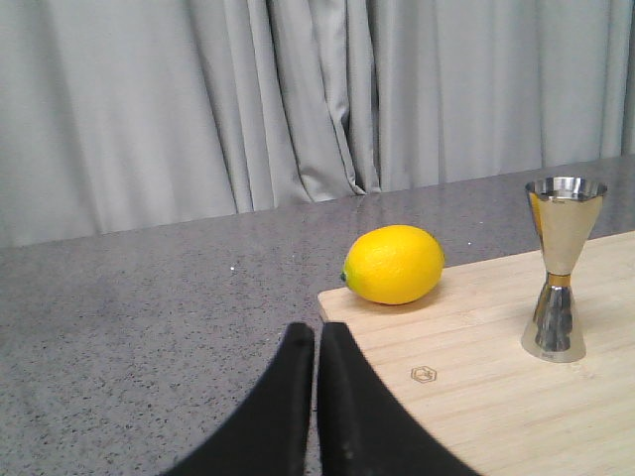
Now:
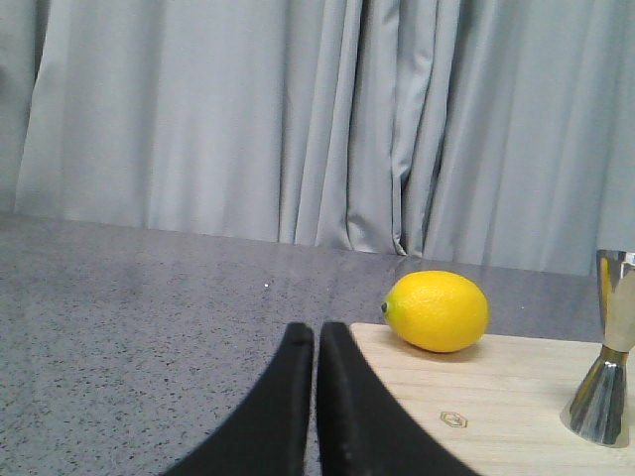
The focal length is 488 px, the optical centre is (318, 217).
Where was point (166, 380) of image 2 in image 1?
[149, 405]
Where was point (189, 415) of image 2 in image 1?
[178, 437]
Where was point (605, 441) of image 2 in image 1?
[562, 359]
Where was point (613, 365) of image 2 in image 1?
[559, 288]
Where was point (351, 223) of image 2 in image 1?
[305, 176]
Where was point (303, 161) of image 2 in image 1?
[239, 126]
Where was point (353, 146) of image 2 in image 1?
[286, 98]
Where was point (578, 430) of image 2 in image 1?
[538, 353]
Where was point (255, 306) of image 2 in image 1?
[224, 296]
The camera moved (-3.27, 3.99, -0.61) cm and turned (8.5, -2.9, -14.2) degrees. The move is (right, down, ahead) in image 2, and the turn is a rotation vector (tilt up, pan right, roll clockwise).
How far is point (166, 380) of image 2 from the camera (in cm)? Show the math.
Same point in image 1: (149, 405)
Lens distortion: small
Without the rotation = (149, 405) rotated by (-8.5, 2.9, 14.2) degrees = (115, 440)
Disparity in y = 440 - 380 = 60 px
Pixels from centre = 440 - 217 = 223 px
Depth = (focal length · move down - pixels from centre · move ahead) / disparity = (488 · 3.99 - 223 · (-0.61)) / 60 = (1947.12 - (-136.03)) / 60 = 2083.15 / 60 = 34.7 cm
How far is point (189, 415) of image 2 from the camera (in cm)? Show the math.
Same point in image 1: (178, 437)
Lens distortion: small
Without the rotation = (178, 437) rotated by (-8.5, 2.9, 14.2) degrees = (133, 483)
Disparity in y = 483 - 415 = 68 px
Pixels from centre = 483 - 217 = 266 px
Depth = (focal length · move down - pixels from centre · move ahead) / disparity = (488 · 3.99 - 266 · (-0.61)) / 68 = (1947.12 - (-162.26)) / 68 = 2109.38 / 68 = 31.0 cm
